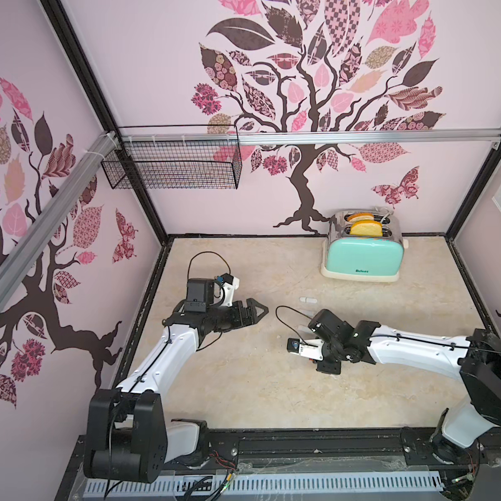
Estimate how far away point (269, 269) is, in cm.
113.0
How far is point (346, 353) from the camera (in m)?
0.63
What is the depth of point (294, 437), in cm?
78.5
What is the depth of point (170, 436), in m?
0.53
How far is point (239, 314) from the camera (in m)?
0.75
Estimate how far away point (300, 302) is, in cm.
103.6
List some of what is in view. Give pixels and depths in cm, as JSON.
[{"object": "mint green toaster", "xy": [360, 247], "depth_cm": 98.3}]
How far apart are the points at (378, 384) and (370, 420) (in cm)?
9.8
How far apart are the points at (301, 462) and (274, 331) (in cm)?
37.4
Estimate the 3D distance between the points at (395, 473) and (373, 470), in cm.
5.9
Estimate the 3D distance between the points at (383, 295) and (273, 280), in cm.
39.3
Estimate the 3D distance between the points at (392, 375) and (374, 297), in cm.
27.4
